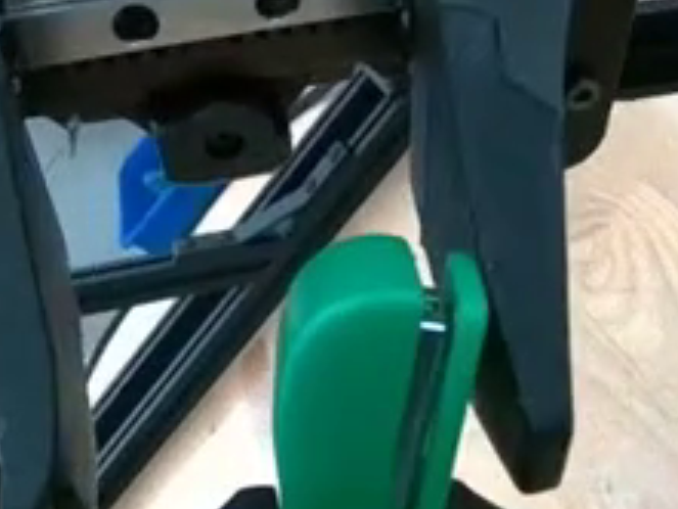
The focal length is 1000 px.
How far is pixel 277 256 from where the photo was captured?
21.22 inches

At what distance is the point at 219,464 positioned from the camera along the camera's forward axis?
51.5 cm

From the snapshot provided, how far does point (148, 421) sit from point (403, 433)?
0.50m

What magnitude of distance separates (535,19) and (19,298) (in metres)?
0.06

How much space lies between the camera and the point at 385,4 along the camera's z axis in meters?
0.15

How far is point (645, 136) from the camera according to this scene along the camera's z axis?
0.39 m

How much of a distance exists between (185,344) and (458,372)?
1.672 feet

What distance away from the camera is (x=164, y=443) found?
1.887 ft

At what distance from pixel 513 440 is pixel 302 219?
43.8 cm

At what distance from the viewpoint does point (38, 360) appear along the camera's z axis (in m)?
0.09

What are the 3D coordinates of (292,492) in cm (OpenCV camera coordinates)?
(-0.4, 2.2, 9.1)

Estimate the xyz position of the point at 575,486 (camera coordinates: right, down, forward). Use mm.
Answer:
(77, 77, 330)

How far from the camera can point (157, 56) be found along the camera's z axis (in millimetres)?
150

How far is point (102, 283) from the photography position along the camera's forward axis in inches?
20.56

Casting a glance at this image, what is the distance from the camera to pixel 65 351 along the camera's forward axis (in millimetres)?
98

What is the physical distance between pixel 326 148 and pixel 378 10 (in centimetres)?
40.6

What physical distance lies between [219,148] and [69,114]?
26mm

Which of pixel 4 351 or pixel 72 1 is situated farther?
pixel 72 1

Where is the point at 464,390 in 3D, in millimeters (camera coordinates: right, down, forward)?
(11, 12, 88)
